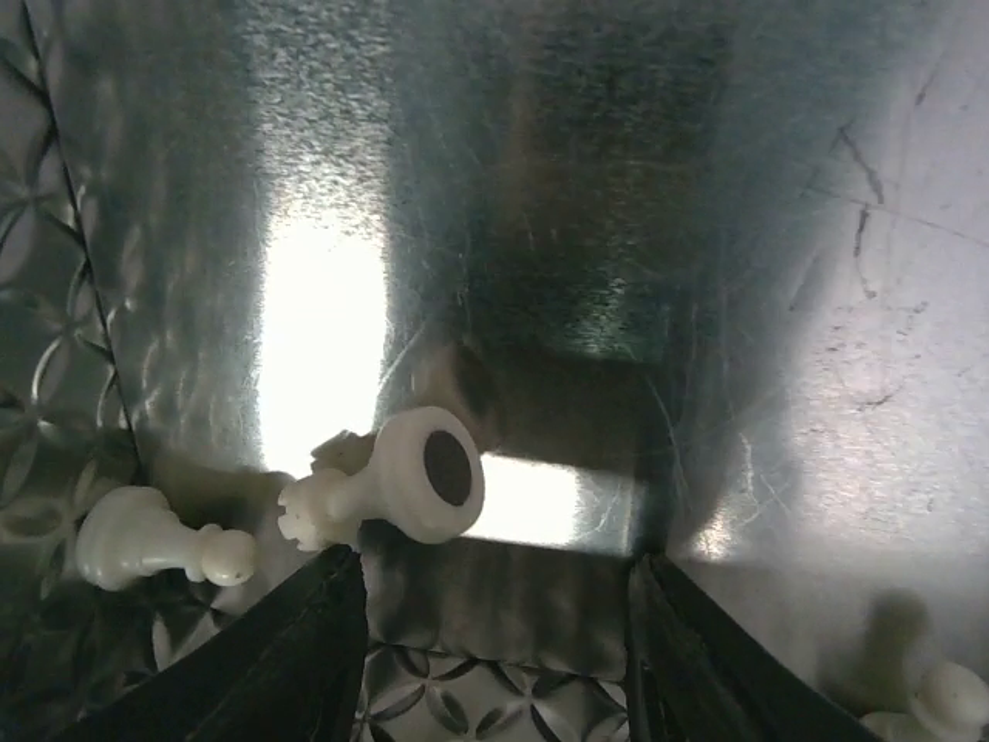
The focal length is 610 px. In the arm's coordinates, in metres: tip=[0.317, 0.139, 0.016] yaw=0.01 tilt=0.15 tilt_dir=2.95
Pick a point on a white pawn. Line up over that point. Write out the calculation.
White pawn: at (132, 537)
Where the gripper would land: (503, 570)
Gap right in the picture ≈ -0.055 m
Gap up in the picture ≈ 0.011 m
Picture right, in the arm's axes = (cos(yaw), sin(yaw)) = (cos(0.01), sin(0.01)) = (1.000, 0.010)
Picture up, in the arm's axes = (-sin(yaw), cos(yaw)) = (-0.010, 1.000)
Move = gap right * picture right + gap up * picture up = -0.055 * (1.000, 0.010) + 0.011 * (-0.010, 1.000) = (-0.055, 0.010) m
New position = tip + move = (0.317, 0.139) + (-0.055, 0.010) = (0.262, 0.149) m
Length of the move = sqrt((-0.055)^2 + 0.010^2) = 0.056 m
Lined up to begin with (within 0.02 m)? 0.056 >= 0.02, so no
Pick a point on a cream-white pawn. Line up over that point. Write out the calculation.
Cream-white pawn: at (949, 704)
Where the gripper would land: (503, 570)
Gap right in the picture ≈ 0.069 m
Gap up in the picture ≈ -0.017 m
Picture right, in the arm's axes = (cos(yaw), sin(yaw)) = (cos(0.01), sin(0.01)) = (1.000, 0.010)
Picture up, in the arm's axes = (-sin(yaw), cos(yaw)) = (-0.010, 1.000)
Move = gap right * picture right + gap up * picture up = 0.069 * (1.000, 0.010) + (-0.017) * (-0.010, 1.000) = (0.069, -0.016) m
New position = tip + move = (0.317, 0.139) + (0.069, -0.016) = (0.386, 0.123) m
Length of the move = sqrt(0.069^2 + (-0.016)^2) = 0.071 m
Lined up to begin with (within 0.02 m)? 0.071 >= 0.02, so no
